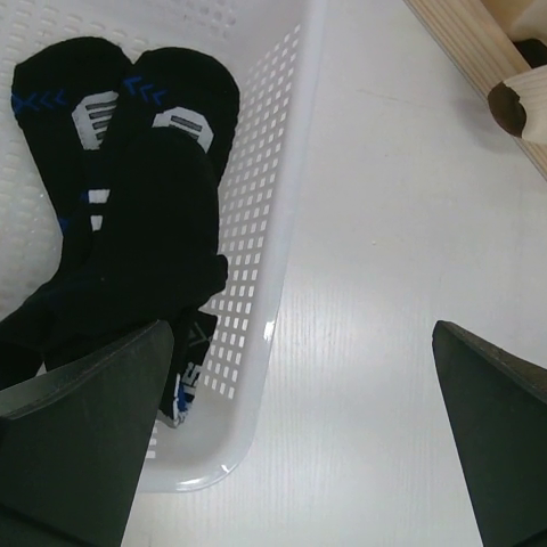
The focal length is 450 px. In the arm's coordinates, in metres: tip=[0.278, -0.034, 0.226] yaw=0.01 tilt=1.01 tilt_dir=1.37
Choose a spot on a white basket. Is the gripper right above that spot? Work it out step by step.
White basket: pixel (269, 228)
Where the gripper would land: (241, 327)
Error right in the picture ≈ 0.014 m
Error up in the picture ≈ 0.057 m
Picture right, in the arm's axes = (cos(yaw), sin(yaw)) = (cos(0.01), sin(0.01)) = (1.000, 0.010)
Picture up, in the arm's axes = (-sin(yaw), cos(yaw)) = (-0.010, 1.000)
Move = error right × picture right + error up × picture up = 0.014 × (1.000, 0.010) + 0.057 × (-0.010, 1.000) = (0.013, 0.057) m
New position = tip + move = (0.278, -0.034) + (0.013, 0.057) = (0.291, 0.023) m
Length of the move = √(0.013² + 0.057²) = 0.058 m
Lined up (within 0.02 m)? 0.058 ≥ 0.02, so no
